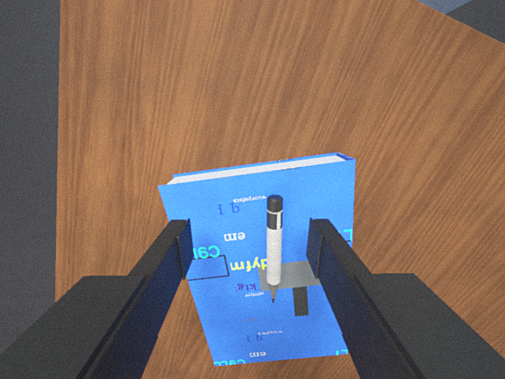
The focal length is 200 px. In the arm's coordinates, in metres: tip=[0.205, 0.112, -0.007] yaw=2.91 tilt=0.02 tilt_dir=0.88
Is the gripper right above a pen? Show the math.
Pen: at (274, 242)
Spot straight below the gripper: (250, 211)
Gap right in the image ≈ 0.015 m
Gap up in the image ≈ -0.017 m
Image right, in the arm's axes = (cos(yaw), sin(yaw)) = (cos(2.91), sin(2.91)) = (-0.973, 0.230)
Image up, in the arm's axes = (-sin(yaw), cos(yaw)) = (-0.230, -0.973)
Move = gap right × image right + gap up × image up = 0.015 × (-0.973, 0.230) + (-0.017) × (-0.230, -0.973) = (-0.011, 0.020) m
Target = tip + move = (0.205, 0.112) + (-0.011, 0.020) = (0.194, 0.132) m
Length of the move = √((-0.011)² + 0.020²) = 0.023 m
Lined up (within 0.02 m)? 0.023 ≥ 0.02, so no
